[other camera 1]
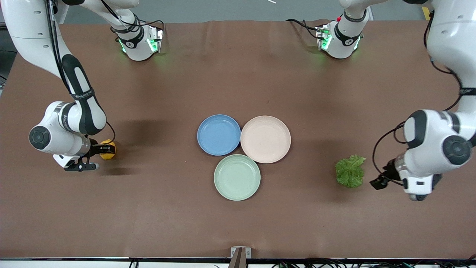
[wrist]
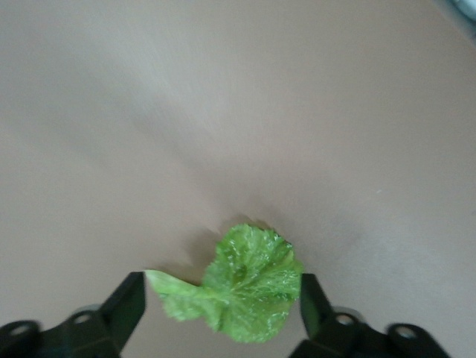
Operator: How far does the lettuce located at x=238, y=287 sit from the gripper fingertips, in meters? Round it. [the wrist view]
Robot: around 0.15 m
